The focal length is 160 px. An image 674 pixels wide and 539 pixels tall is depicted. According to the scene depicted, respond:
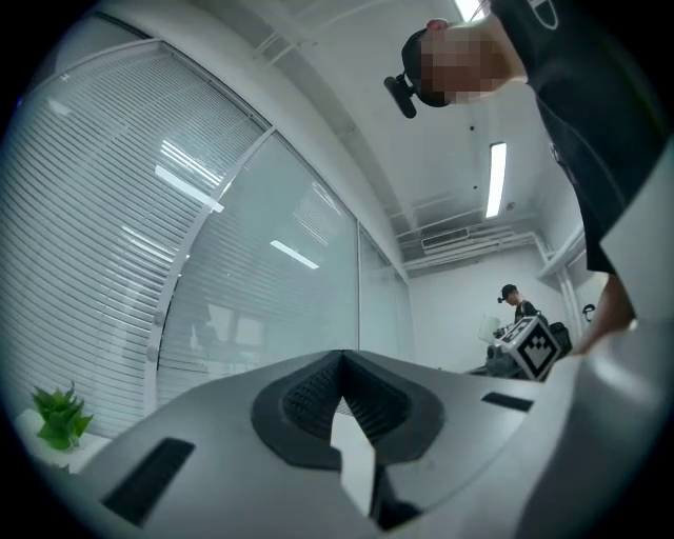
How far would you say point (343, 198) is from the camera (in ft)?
4.79

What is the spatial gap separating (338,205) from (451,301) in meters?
2.84

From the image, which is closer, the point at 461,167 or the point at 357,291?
the point at 357,291

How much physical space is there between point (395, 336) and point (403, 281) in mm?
1362

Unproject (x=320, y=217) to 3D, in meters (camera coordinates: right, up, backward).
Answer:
(-0.117, 0.363, -1.075)

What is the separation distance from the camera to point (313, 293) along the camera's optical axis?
0.84m

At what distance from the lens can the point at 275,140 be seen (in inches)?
33.34

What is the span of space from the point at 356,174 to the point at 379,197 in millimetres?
754

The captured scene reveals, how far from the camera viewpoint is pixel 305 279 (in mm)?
818

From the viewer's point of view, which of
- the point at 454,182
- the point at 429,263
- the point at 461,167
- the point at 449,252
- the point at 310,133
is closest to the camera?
the point at 310,133

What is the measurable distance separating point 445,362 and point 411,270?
201.0cm

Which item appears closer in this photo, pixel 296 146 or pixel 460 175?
pixel 296 146

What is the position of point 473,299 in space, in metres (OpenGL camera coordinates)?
(2.598, -0.579, -2.470)

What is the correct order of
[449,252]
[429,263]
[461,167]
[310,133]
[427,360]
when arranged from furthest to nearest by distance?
[429,263], [449,252], [427,360], [461,167], [310,133]

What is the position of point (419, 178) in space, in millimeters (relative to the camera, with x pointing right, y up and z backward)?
(1276, 1414, -2110)

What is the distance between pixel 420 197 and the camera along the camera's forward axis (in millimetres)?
2411

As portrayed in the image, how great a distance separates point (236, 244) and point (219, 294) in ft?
0.65

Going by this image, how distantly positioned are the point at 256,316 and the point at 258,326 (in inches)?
1.60

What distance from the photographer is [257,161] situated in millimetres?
700

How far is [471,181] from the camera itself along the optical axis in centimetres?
195.6

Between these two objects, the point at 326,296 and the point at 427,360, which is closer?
the point at 326,296

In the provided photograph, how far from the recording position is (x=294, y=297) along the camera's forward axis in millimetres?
726

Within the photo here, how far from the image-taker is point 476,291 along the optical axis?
249.8 centimetres
